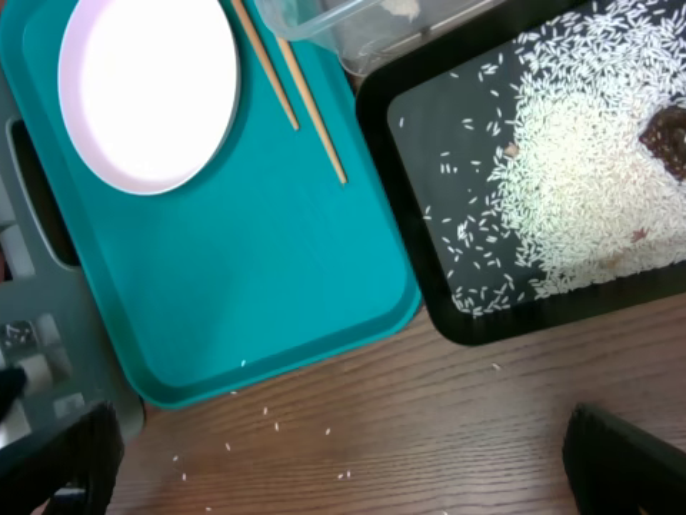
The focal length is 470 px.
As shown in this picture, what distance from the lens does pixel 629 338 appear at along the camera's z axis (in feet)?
0.972

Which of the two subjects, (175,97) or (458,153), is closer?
(458,153)

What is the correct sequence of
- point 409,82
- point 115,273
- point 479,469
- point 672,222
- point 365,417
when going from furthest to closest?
point 115,273 > point 365,417 > point 479,469 > point 409,82 > point 672,222

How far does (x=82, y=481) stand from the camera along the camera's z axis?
0.267ft

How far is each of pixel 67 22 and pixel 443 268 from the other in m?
0.402

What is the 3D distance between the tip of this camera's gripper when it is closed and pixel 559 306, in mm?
249

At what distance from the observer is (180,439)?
17.47 inches

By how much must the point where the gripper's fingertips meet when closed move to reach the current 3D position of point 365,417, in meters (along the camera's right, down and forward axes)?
(0.019, 0.093, 0.276)

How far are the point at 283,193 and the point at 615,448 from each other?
31.5 centimetres

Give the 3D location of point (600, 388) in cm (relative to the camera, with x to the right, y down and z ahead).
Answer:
(17.1, 8.7, 30.6)

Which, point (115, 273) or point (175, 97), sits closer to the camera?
point (175, 97)

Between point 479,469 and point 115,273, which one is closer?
point 479,469

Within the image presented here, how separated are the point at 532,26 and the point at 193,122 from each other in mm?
263

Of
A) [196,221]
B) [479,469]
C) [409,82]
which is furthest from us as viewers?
[196,221]

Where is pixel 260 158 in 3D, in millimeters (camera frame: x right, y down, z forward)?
(-66, -80, 371)

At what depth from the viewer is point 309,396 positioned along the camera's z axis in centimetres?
38.6

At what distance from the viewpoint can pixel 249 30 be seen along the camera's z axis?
1.162 ft

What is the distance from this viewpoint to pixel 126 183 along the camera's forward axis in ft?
1.329

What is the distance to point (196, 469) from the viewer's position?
1.450ft

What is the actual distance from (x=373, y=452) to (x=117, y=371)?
0.261 meters

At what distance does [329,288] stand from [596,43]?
24.1 cm

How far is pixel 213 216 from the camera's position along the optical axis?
15.51 inches

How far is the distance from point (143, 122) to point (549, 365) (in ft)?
1.243

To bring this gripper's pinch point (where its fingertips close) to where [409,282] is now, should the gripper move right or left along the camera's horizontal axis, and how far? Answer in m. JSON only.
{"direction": "right", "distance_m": 0.049}

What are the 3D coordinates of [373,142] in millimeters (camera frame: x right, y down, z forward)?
(22, -81, 326)

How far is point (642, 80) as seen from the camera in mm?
273

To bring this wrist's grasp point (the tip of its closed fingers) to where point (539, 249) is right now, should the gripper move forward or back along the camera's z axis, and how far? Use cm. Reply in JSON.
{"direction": "forward", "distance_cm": 21.1}
